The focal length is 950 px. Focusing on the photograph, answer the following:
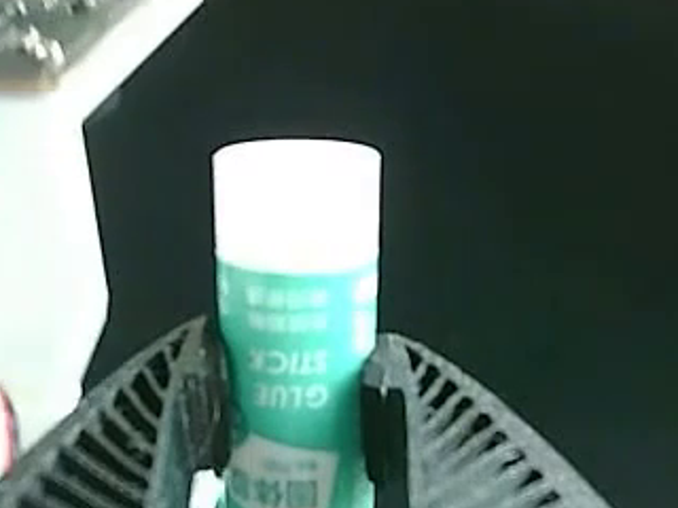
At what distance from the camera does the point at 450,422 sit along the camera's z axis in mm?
112

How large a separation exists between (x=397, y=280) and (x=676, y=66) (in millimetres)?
220

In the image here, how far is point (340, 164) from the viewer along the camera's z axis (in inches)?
4.93

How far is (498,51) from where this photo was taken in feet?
1.937

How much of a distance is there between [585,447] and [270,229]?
0.318 meters

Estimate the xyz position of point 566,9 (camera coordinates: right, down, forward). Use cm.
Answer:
(14.7, -15.7, 60.6)

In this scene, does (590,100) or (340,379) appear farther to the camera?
(590,100)

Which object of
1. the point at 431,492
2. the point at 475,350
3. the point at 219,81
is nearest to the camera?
the point at 431,492

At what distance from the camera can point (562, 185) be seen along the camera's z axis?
508 mm

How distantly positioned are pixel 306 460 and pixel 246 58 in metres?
0.534

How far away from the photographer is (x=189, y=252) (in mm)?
522

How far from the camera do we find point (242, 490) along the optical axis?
0.132 meters

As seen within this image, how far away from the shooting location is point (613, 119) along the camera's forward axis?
0.534m

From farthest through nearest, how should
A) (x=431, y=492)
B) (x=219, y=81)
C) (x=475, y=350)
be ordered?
(x=219, y=81) → (x=475, y=350) → (x=431, y=492)

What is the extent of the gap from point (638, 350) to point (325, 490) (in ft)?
1.097

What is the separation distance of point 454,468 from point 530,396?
33.6cm

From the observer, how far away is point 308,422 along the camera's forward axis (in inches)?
5.01

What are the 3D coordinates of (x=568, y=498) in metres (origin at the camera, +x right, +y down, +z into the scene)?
(0.023, 0.024, 0.096)

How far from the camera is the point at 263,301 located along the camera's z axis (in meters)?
0.126

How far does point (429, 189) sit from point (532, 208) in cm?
5.8

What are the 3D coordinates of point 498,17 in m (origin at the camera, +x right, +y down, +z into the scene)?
(0.104, -0.154, 0.614)

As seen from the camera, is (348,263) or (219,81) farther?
(219,81)

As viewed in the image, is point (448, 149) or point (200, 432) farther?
point (448, 149)
